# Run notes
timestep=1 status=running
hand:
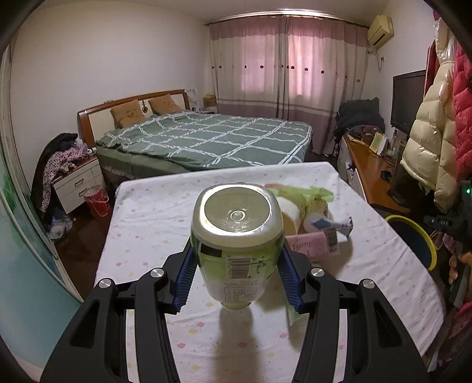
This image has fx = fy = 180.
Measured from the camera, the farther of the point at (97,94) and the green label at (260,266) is the point at (97,94).
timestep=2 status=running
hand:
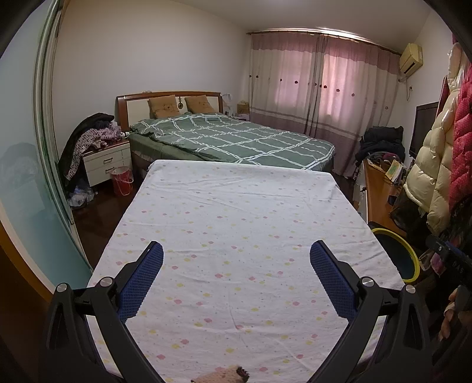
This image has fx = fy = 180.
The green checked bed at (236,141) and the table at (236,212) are 133.8 cm apart.
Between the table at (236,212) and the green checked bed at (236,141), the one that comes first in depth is the table.
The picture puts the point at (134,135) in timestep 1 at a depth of 162.2 cm.
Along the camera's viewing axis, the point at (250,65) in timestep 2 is 305.3 cm out.
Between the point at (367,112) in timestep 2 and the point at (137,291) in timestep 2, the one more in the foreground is the point at (137,291) in timestep 2.
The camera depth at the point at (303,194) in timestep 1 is 32.2 cm.
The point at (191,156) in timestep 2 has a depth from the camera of 128.2 cm.
